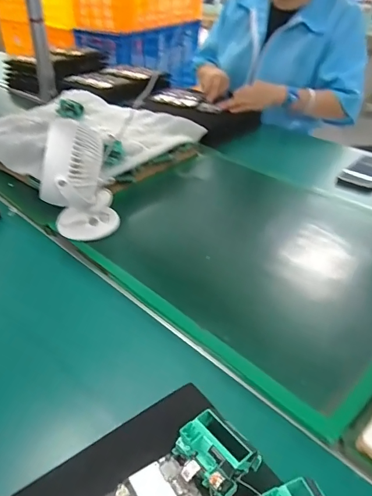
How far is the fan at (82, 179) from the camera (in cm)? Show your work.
Edge pixels: (58, 117), (85, 241)
Real size ~ 21.6 cm
Size in pixels = sqrt((85 - 58)**2 + (241 - 117)**2) = 127 px
Focal length ~ 410 px
Distance = focal length * real size / size in pixels = 410 * 21.6 / 127 = 69.7 cm
